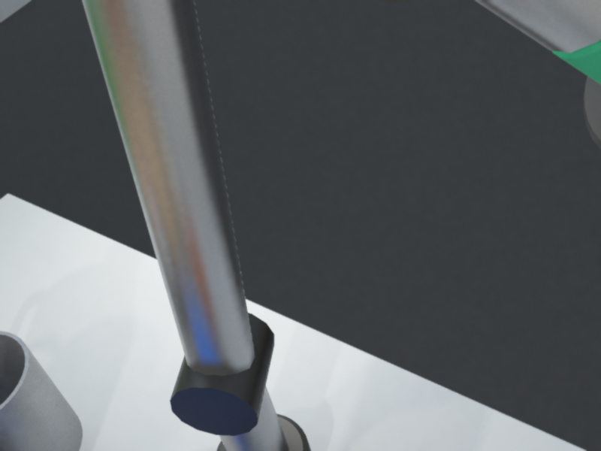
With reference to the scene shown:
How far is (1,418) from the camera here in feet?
1.631

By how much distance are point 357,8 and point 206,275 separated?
236.7cm

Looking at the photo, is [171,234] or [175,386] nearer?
[171,234]

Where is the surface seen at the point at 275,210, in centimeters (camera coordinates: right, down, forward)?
(-6.5, -3.8, 185.4)

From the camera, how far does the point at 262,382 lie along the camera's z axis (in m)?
0.426

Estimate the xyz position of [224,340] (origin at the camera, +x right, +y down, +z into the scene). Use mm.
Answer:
(-41, 62, 387)

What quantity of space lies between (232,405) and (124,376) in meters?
0.244

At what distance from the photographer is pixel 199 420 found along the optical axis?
0.429 m

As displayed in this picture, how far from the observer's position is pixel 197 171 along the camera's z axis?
12.05 inches

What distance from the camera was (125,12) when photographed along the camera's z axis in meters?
0.251

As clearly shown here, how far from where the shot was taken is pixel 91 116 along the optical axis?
2.360 metres

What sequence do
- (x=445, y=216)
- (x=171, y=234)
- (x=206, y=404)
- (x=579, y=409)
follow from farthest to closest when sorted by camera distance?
(x=445, y=216)
(x=579, y=409)
(x=206, y=404)
(x=171, y=234)

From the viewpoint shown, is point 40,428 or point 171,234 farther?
point 40,428

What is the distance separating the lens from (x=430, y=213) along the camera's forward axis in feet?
5.714

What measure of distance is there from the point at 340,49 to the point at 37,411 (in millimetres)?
2013

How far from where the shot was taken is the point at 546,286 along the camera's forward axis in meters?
1.519

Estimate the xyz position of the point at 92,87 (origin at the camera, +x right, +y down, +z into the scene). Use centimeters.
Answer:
(-72.8, -48.1, 250.1)

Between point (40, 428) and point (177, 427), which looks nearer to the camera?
point (40, 428)

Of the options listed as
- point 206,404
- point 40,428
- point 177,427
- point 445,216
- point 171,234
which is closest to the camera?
point 171,234

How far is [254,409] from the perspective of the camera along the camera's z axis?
41.1 centimetres

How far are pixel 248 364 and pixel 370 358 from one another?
0.648 feet

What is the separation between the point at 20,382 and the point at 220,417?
17.3cm

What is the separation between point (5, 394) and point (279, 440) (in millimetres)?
257
